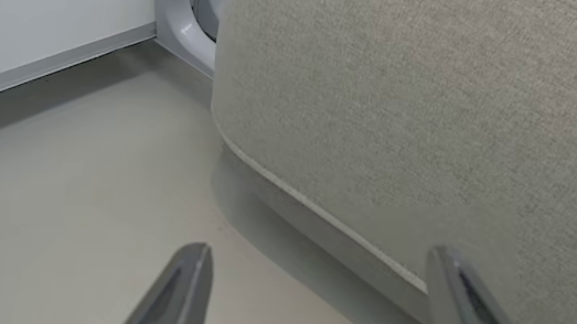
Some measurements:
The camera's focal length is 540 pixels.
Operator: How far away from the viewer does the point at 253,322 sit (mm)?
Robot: 497
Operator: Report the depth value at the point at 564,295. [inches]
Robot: 12.6
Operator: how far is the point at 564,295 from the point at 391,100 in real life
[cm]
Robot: 16.8
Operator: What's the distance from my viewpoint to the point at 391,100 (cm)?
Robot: 36.5
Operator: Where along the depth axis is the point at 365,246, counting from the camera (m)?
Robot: 0.425
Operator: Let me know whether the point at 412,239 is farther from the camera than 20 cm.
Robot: yep
